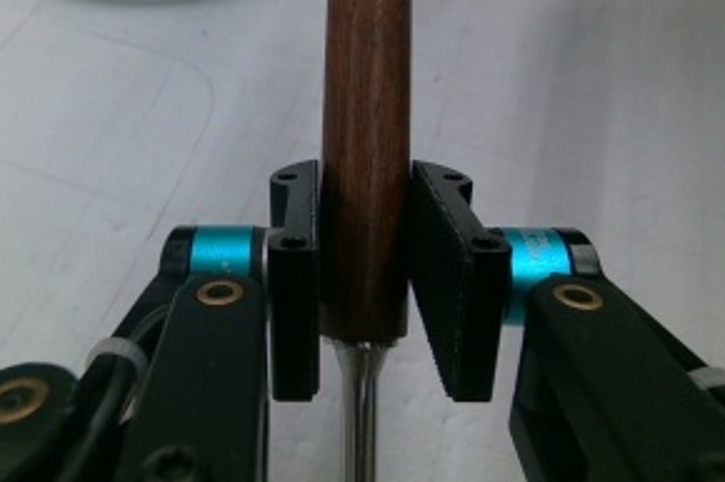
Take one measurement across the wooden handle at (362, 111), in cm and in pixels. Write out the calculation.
True size ≈ 1.4 cm
Endpoints: (325, 111), (407, 112)
Size in pixels = √((407 - 325)² + (112 - 111)²) = 82 px
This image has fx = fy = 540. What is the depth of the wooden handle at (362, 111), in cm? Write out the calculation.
Depth = focal length × true size / size in pixels = 540 × 1.4 / 82 = 9.2 cm
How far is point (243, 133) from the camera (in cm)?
20.1
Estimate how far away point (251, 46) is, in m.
0.225
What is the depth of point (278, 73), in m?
0.217
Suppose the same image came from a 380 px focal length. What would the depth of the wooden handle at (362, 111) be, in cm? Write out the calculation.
Depth = focal length × true size / size in pixels = 380 × 1.4 / 82 = 6.5 cm
